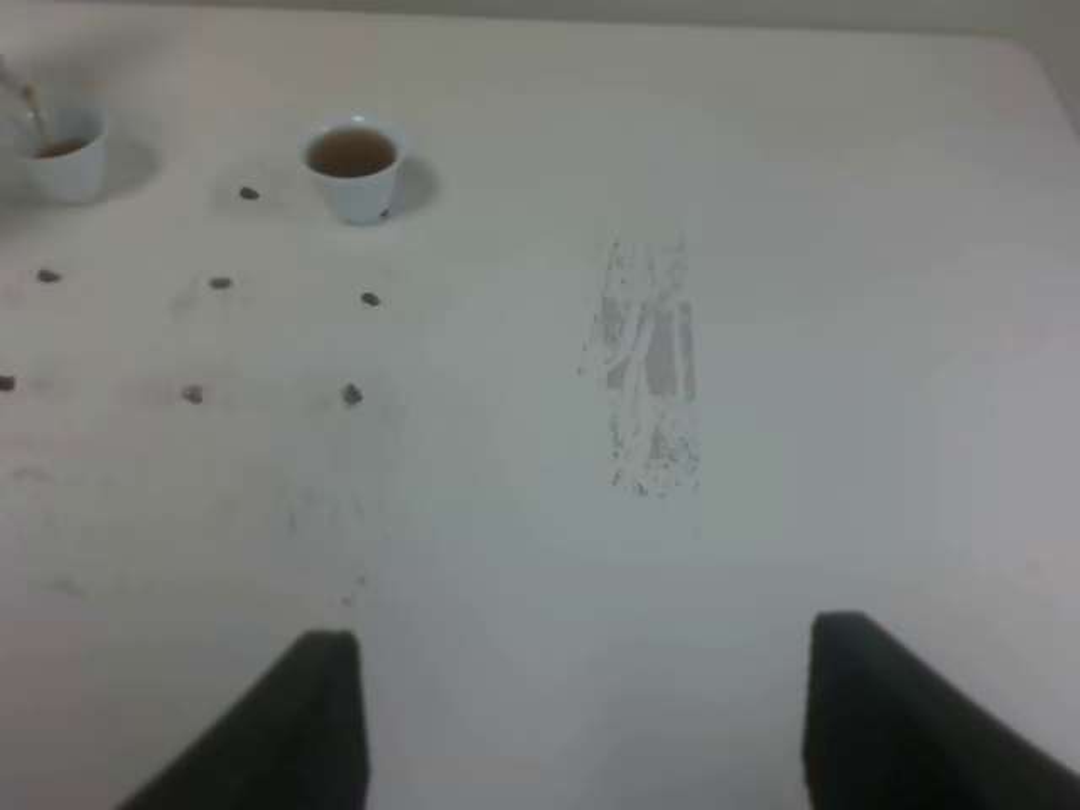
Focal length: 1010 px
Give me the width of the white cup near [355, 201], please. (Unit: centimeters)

5.4 cm

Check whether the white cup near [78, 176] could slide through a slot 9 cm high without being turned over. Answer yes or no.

Yes

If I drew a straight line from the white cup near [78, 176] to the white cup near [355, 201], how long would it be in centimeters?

14.7 cm

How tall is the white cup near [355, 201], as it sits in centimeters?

4.4 cm

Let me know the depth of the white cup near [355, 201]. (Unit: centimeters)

52.8 cm

